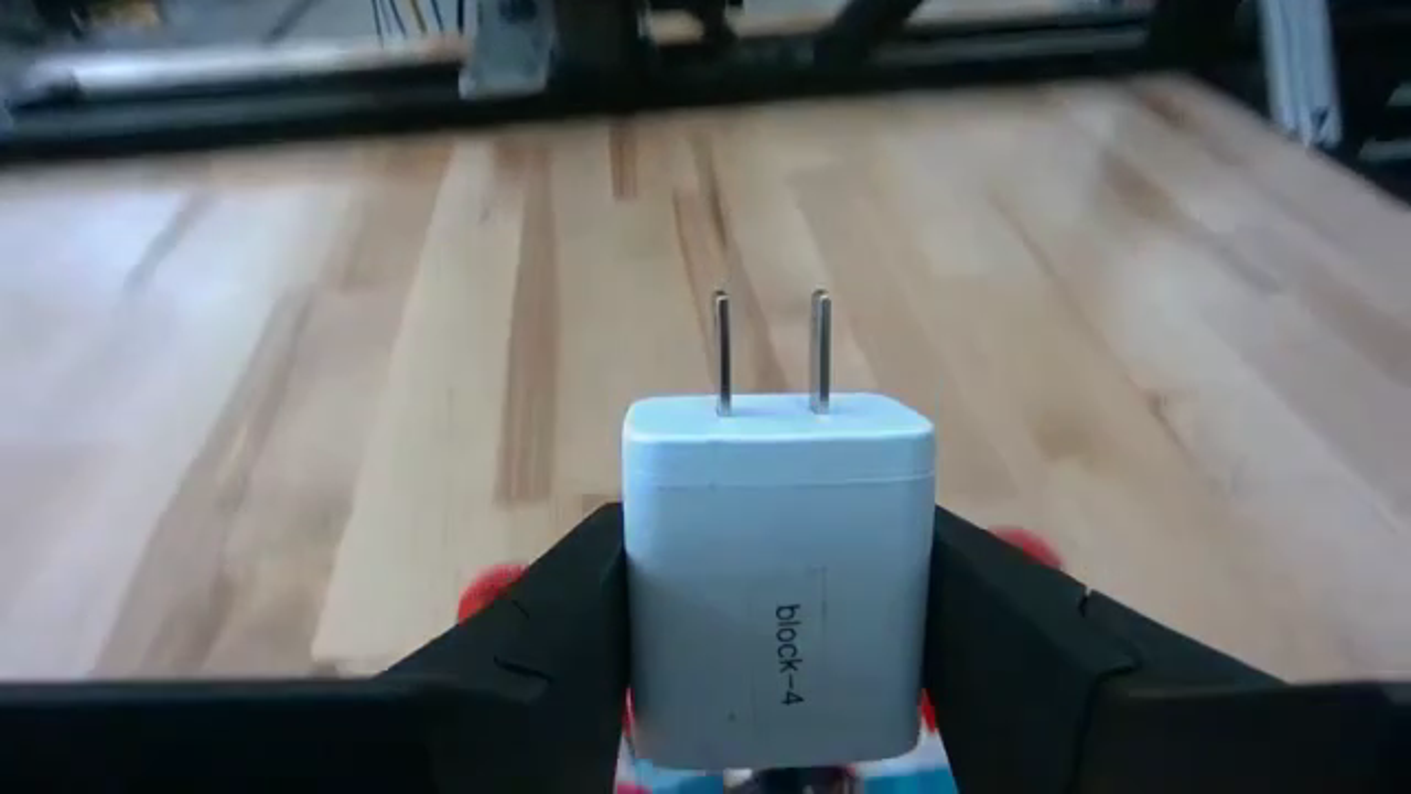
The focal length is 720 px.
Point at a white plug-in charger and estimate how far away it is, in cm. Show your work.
Pixel: (777, 481)
Endpoints: (624, 533), (930, 527)
Apparent size = sqrt((930 - 624)**2 + (533 - 527)**2) = 306 px
Physical size ~ 3.5 cm
Depth = focal length * physical size / apparent size = 720 * 3.5 / 306 = 8.2 cm
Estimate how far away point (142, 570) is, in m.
0.20
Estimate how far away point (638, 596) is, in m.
0.08
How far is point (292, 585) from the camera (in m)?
0.20
